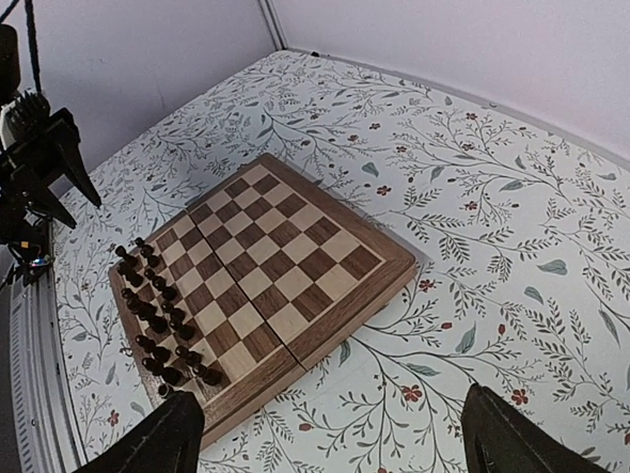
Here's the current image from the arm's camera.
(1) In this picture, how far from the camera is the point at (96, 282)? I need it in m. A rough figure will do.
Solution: 0.48 metres
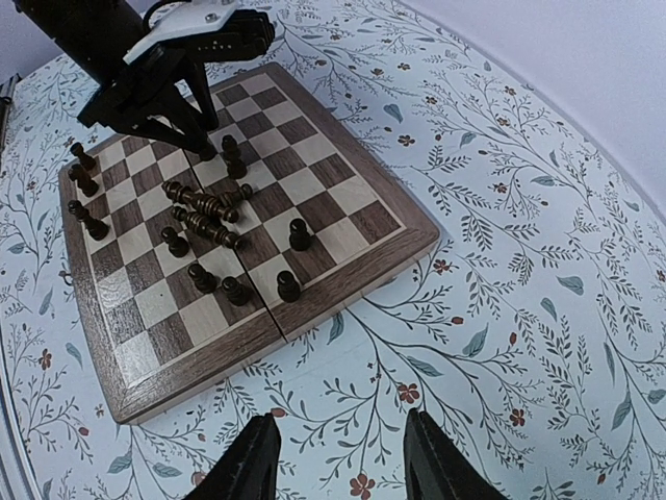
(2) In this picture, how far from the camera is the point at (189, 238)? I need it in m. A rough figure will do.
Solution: 0.27 metres
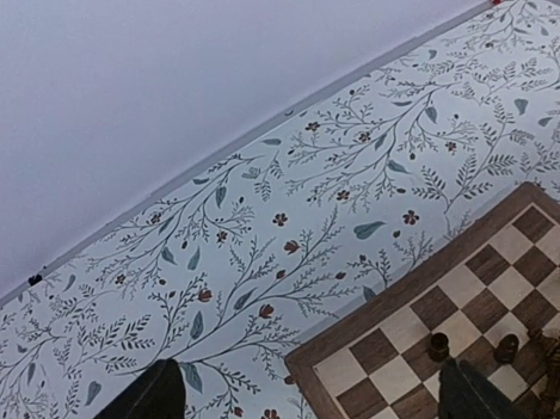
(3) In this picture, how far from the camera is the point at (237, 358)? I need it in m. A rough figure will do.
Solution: 0.37 metres
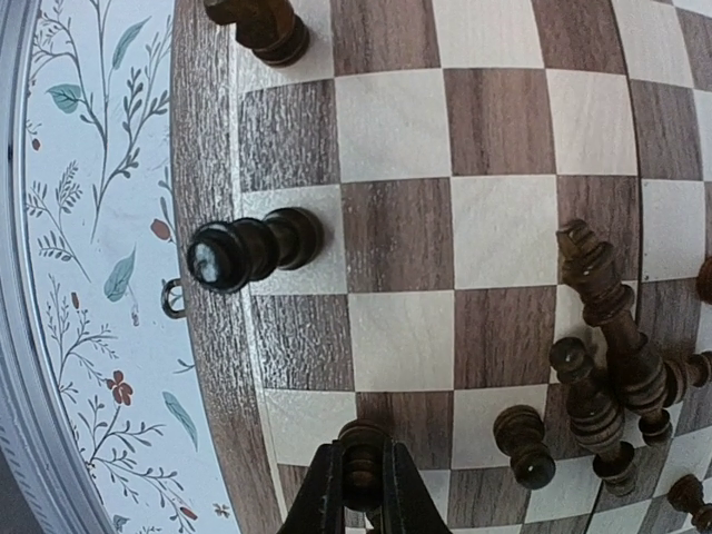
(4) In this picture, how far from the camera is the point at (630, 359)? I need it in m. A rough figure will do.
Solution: 0.08 metres
